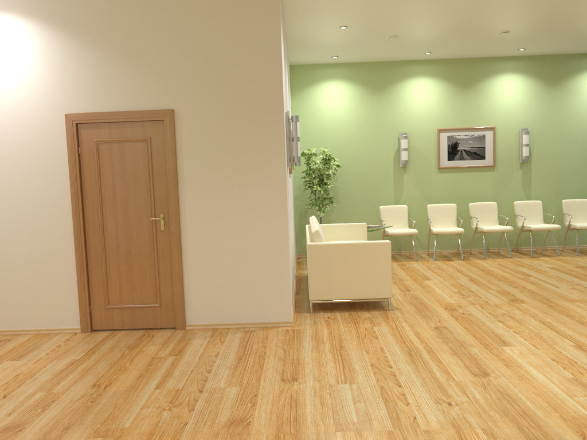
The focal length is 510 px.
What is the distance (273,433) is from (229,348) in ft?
5.04

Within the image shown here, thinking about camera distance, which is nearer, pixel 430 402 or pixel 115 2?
pixel 430 402

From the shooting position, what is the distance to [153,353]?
4.30m

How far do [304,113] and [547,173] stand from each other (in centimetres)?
435

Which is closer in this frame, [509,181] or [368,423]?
[368,423]

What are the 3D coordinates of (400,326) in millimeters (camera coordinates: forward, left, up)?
(4803, -1016, -1010)

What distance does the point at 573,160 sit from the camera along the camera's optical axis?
8.80 m

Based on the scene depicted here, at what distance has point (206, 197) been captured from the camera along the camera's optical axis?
4.85 m

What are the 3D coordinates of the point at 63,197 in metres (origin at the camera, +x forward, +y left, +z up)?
(4.87, 2.20, 0.22)

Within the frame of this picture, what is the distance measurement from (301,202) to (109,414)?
19.9 feet

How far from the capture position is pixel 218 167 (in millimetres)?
4824

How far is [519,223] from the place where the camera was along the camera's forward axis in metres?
8.63

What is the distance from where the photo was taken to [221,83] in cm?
475

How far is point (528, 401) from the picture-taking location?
125 inches

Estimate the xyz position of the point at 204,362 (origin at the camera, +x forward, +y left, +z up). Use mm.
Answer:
(4061, 712, -1138)

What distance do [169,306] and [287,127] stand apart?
215 cm

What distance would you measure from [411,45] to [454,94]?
1.52 metres

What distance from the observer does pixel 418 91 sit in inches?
344

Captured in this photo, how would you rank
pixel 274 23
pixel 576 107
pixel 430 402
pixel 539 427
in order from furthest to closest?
pixel 576 107, pixel 274 23, pixel 430 402, pixel 539 427

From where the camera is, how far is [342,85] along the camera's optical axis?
8.75 metres

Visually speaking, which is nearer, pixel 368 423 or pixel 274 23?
pixel 368 423

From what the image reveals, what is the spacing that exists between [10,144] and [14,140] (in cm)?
6

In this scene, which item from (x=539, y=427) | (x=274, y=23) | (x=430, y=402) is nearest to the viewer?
(x=539, y=427)
